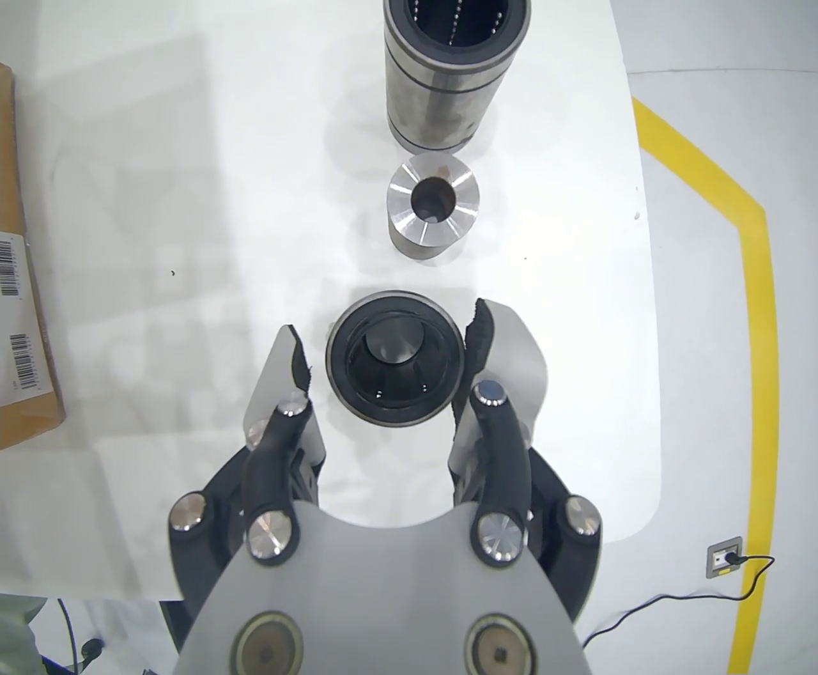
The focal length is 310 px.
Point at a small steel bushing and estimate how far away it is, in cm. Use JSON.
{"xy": [432, 213], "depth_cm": 12.2}
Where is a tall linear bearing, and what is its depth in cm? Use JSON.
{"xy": [453, 70], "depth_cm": 9.7}
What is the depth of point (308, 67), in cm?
16.3
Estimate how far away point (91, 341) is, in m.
0.179
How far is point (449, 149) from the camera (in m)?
0.158
